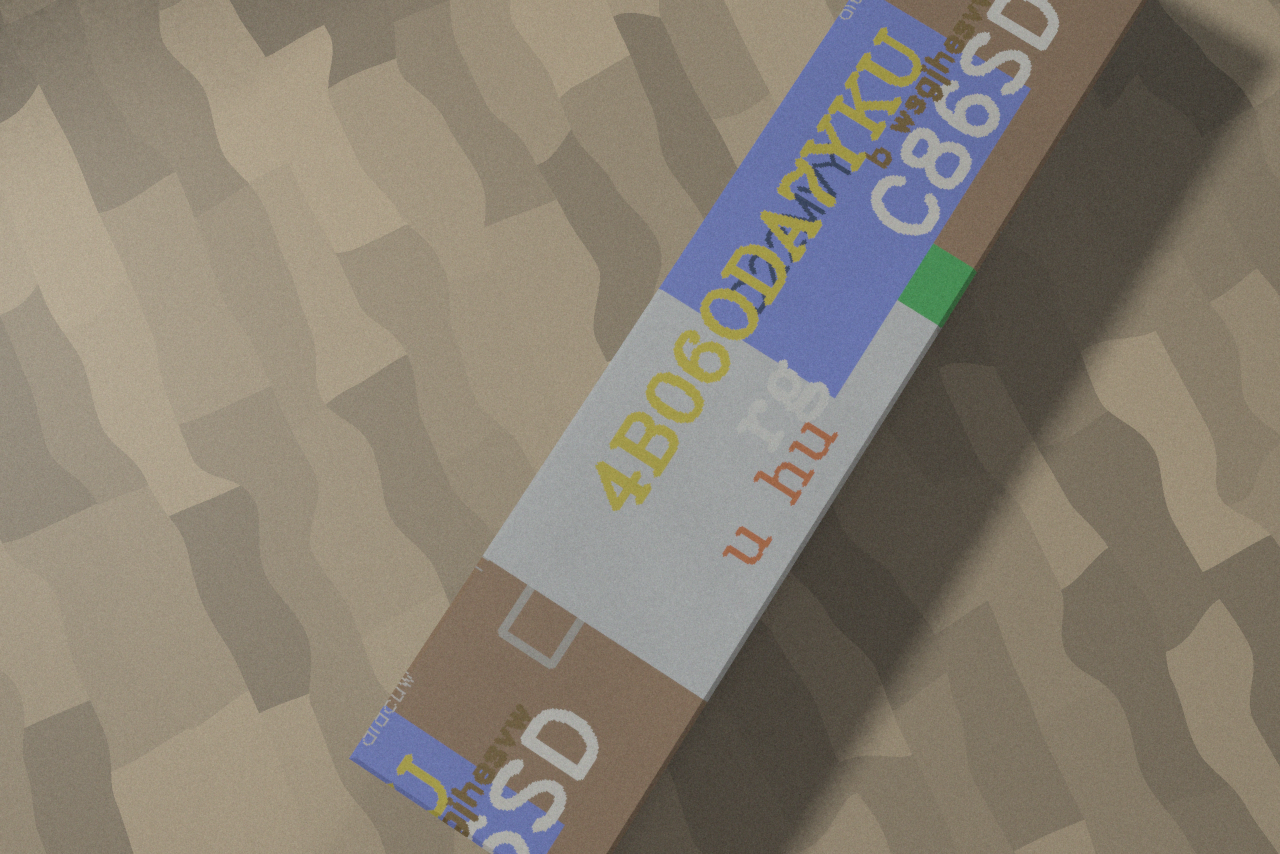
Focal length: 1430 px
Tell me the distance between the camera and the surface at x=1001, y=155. 22.7 centimeters.
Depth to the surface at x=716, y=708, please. 26.2 centimeters.
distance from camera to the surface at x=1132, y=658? 26.3 centimeters.
